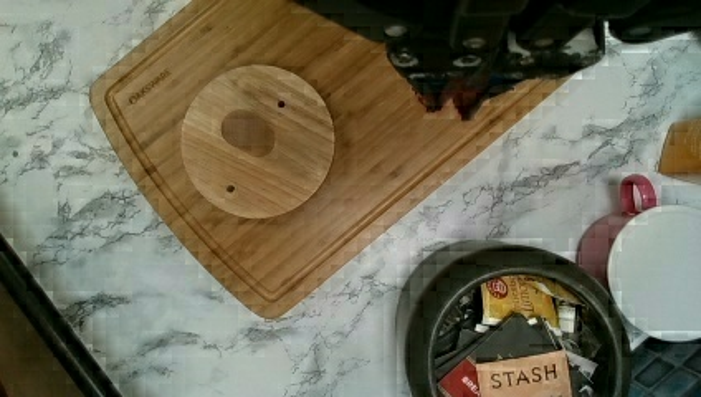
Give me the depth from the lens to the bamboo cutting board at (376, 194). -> 49.1 centimeters
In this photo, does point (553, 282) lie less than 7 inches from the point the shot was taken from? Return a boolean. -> False
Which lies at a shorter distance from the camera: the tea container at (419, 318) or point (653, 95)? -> The tea container at (419, 318)
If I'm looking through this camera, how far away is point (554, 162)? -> 50.9 centimeters
